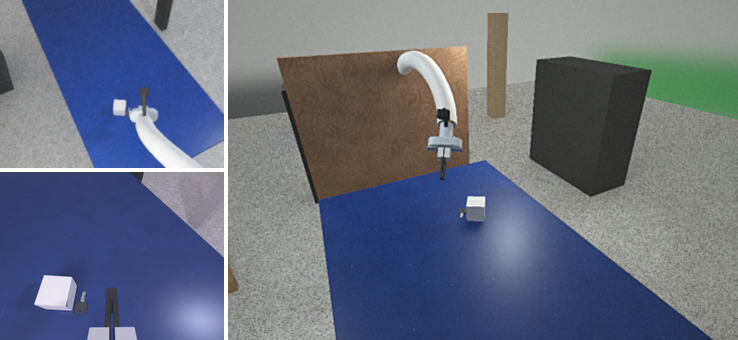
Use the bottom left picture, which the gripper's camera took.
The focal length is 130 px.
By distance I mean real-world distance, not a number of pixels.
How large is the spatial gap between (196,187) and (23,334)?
98.38 inches

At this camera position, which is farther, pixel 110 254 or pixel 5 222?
pixel 5 222

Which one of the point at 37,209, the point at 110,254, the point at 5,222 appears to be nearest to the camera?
the point at 110,254

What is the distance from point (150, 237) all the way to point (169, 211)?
0.480 ft

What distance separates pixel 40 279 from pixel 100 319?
6.47 inches

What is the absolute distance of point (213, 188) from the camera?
1.16 meters

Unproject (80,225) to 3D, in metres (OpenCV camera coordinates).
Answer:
(-0.095, -0.092, 0.383)

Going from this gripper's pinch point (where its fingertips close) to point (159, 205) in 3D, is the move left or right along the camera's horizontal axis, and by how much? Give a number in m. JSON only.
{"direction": "right", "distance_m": 0.168}

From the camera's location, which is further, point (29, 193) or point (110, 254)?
point (29, 193)

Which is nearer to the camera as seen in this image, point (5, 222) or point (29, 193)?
point (5, 222)

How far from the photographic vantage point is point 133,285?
29.8 cm

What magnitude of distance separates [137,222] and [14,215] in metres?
0.38

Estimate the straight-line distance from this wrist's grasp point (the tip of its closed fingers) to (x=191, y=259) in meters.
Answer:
0.28

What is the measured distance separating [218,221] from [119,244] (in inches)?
70.56

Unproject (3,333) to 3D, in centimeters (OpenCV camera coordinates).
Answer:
(-20.2, 14.3, 23.6)

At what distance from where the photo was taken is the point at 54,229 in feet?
1.21

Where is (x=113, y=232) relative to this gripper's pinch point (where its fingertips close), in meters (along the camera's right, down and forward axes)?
(0.006, -0.120, 0.209)

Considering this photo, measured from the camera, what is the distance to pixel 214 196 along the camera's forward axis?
118.4 cm

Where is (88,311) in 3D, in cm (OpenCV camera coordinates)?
(-4.8, 11.5, 26.3)

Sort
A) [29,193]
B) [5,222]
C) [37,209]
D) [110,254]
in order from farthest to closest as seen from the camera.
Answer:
[29,193] > [37,209] > [5,222] > [110,254]

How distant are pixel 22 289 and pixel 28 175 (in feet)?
1.53

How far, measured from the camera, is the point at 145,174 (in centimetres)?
202.5

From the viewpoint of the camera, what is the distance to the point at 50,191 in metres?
0.46

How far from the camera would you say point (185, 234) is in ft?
1.28

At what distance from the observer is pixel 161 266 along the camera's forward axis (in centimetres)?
32.7

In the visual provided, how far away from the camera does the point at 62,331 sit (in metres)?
0.24
